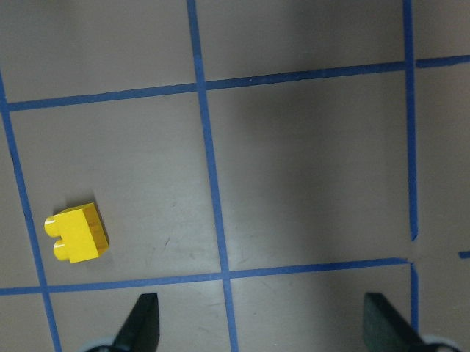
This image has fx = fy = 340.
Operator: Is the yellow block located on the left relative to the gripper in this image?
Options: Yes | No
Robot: Yes
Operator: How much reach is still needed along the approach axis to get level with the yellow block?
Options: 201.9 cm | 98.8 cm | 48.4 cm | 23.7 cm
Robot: 23.7 cm
